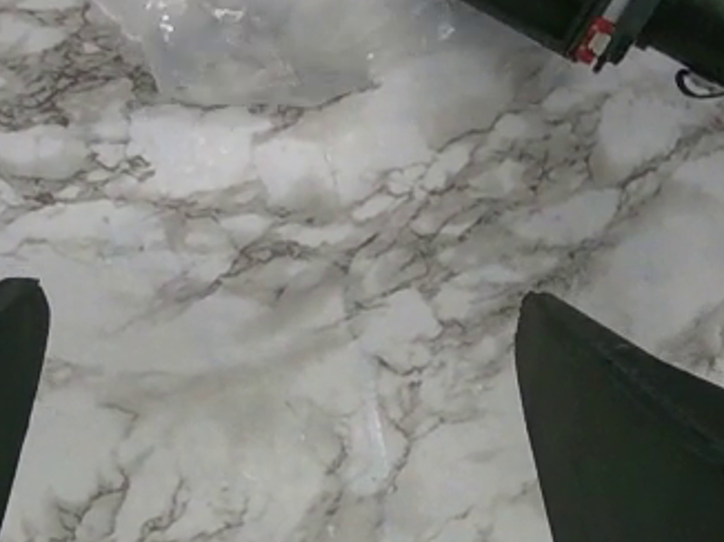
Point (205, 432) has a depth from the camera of 38 cm.
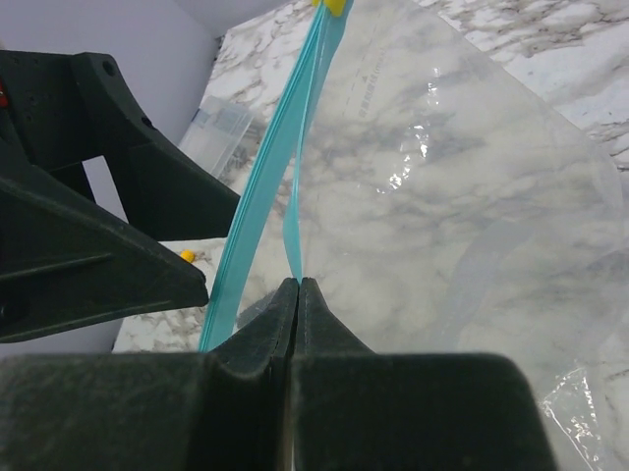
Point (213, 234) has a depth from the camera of 20 cm.
